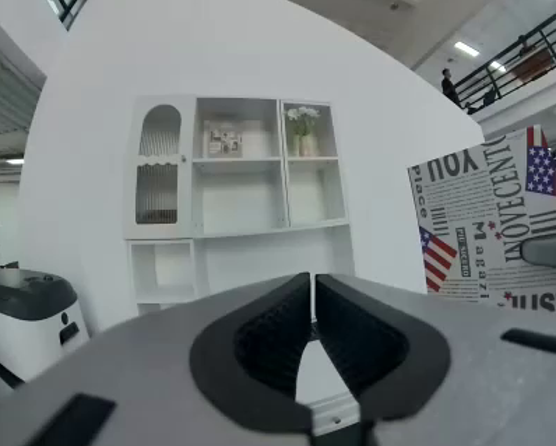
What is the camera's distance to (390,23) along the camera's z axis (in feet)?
10.46

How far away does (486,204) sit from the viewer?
0.16 metres

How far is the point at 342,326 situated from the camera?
0.09 metres

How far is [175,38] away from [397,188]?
1.80 meters

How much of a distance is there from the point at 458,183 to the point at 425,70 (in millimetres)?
6625

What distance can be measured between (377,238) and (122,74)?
1.85 meters

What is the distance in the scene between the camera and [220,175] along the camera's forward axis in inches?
43.08

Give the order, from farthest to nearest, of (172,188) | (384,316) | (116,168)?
(116,168)
(172,188)
(384,316)

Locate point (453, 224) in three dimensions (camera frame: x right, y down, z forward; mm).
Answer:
(203, 11, 201)

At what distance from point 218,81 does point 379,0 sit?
16.937ft

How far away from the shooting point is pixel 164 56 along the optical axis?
100.7 cm

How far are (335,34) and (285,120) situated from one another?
113.8cm

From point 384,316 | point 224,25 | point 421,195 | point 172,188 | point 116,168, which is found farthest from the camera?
point 224,25

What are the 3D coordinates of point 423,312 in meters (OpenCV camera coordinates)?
(0.050, 0.034, 0.064)

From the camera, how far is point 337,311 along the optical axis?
94 millimetres

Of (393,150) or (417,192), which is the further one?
(393,150)

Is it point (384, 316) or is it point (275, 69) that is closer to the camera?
point (384, 316)

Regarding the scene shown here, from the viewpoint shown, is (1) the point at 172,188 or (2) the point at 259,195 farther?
(2) the point at 259,195

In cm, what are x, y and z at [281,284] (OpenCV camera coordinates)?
(0.1, 3.0, 10.3)

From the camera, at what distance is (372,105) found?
1.22 meters

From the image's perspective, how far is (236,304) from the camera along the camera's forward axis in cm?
8.4

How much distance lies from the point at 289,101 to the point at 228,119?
347 mm

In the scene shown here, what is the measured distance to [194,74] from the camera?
103.7cm
